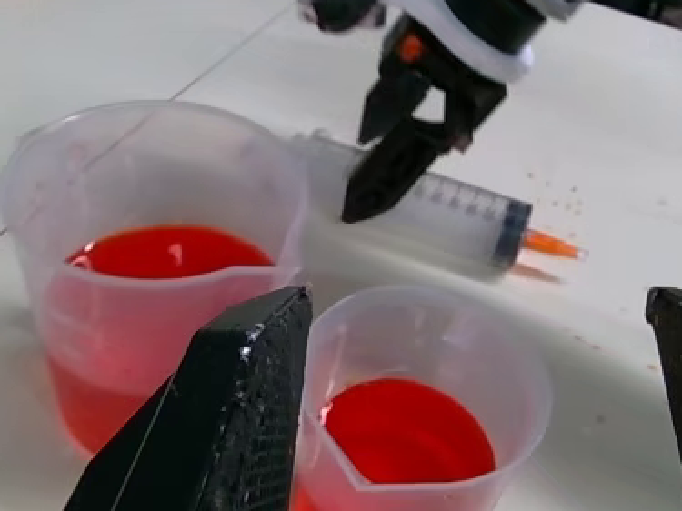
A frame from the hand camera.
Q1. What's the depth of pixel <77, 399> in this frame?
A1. About 25.9cm

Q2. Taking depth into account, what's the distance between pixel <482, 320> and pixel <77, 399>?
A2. About 14.4cm

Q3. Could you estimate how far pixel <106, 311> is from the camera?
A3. About 21.9cm

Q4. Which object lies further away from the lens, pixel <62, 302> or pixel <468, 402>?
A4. Pixel <468, 402>

